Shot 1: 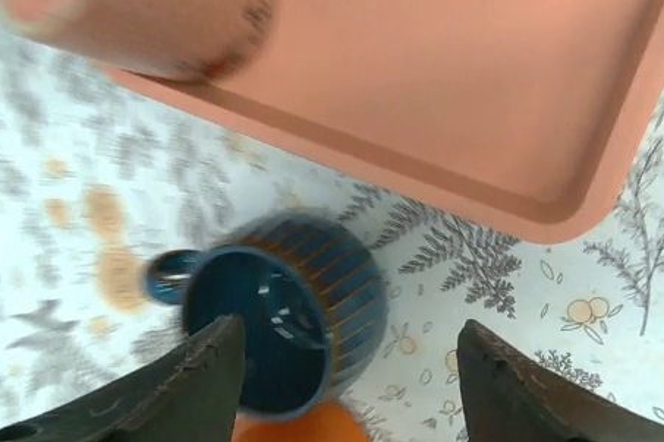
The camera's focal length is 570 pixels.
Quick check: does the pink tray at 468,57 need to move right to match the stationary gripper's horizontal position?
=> No.
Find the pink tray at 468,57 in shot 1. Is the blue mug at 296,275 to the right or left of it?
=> Left.
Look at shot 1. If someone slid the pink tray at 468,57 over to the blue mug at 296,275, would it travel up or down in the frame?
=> Down.
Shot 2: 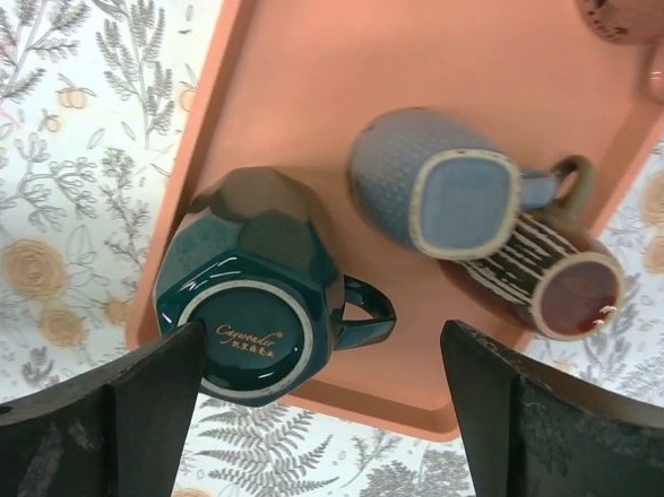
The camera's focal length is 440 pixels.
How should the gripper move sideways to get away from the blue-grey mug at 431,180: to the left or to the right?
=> Left.
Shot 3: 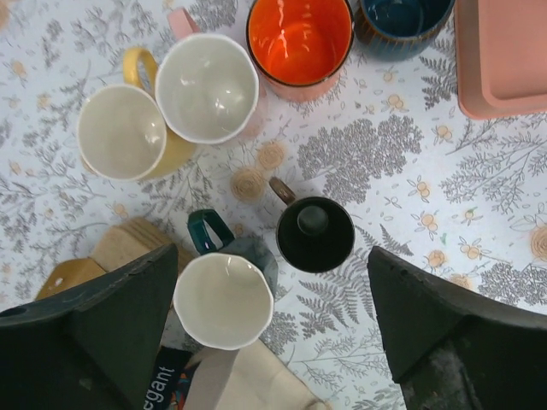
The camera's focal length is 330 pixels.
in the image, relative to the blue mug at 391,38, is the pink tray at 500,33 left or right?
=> Right.
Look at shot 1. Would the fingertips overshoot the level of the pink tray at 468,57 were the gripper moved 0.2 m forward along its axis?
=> Yes.
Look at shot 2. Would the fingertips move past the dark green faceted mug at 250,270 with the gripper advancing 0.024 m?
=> Yes.
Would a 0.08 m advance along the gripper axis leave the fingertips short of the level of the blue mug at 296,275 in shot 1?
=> No.
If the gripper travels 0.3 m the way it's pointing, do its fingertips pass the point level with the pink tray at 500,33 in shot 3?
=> Yes.
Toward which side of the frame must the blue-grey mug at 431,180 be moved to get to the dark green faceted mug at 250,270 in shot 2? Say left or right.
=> Left.
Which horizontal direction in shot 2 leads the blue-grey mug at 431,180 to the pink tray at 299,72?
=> Left.
